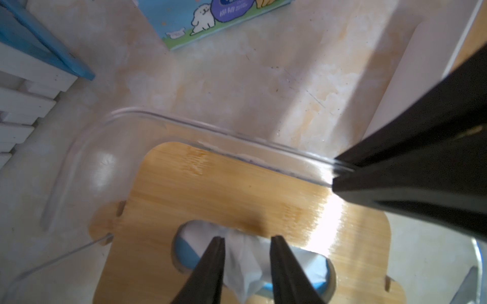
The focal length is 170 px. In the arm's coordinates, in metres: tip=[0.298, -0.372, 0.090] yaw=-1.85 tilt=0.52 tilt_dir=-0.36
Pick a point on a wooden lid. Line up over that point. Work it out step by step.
Wooden lid: pixel (224, 189)
Going straight down, the gripper lands at: (246, 243)
Offset right in the image: about -0.013 m
Offset up in the image: about 0.030 m
Image right, in the arm's axes = (cos(yaw), sin(yaw)) = (cos(-1.85), sin(-1.85)) = (-0.276, -0.961)
Image up, in the arm's axes = (-sin(yaw), cos(yaw)) = (0.961, -0.276)
Move = offset right * image right + offset up * image up = -0.013 * (-0.276, -0.961) + 0.030 * (0.961, -0.276) = (0.032, 0.004) m
Goal = tip + move = (0.298, -0.372) + (0.032, 0.004) = (0.330, -0.368) m
Distance to move = sqrt(0.032^2 + 0.004^2) = 0.032 m
Lined up already (within 0.02 m)? 0.032 >= 0.02, so no
